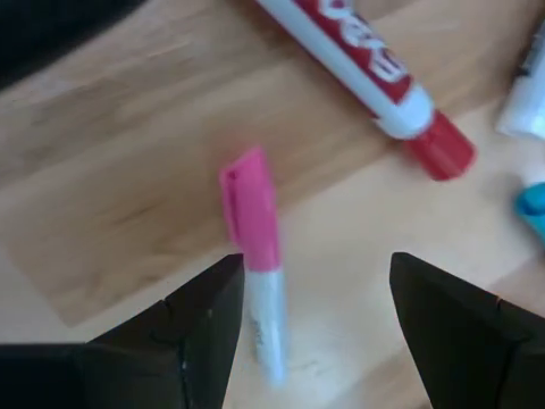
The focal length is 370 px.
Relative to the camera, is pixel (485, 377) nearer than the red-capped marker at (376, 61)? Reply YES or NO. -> YES
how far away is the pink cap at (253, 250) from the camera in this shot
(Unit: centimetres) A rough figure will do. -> 12
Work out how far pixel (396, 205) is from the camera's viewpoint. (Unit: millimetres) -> 153
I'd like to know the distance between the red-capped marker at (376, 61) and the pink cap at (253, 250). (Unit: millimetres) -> 69
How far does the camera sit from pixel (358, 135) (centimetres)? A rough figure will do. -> 14
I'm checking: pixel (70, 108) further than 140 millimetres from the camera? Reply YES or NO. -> NO
